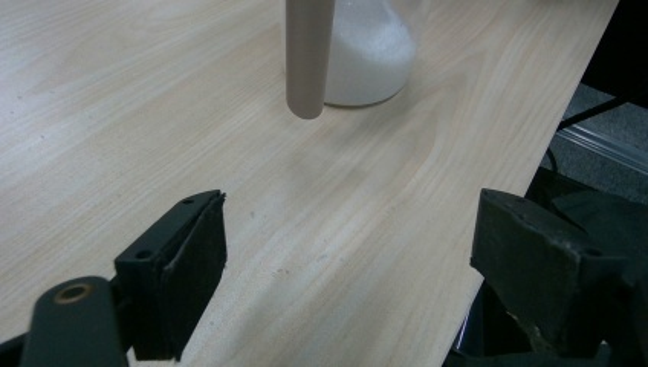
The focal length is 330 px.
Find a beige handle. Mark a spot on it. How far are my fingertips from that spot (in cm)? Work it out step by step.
Where the fingertips would meet: pixel (352, 205), depth ≈ 11.4 cm
Beige handle: pixel (300, 74), depth ≈ 13.5 cm
Forward = object depth - fingertip depth = 13.5 - 11.4 = 2.1 cm
Right of the fingertips ≈ -1.9 cm
Down from the fingertips ≈ -5.2 cm
Total distance = sqrt(forward^2 + right^2 + down^2) = sqrt(2.1^2 + (-1.9)^2 + (-5.2)^2) = 5.9 cm
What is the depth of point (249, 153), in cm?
16.8
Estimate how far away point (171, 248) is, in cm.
6.9
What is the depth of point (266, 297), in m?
0.129
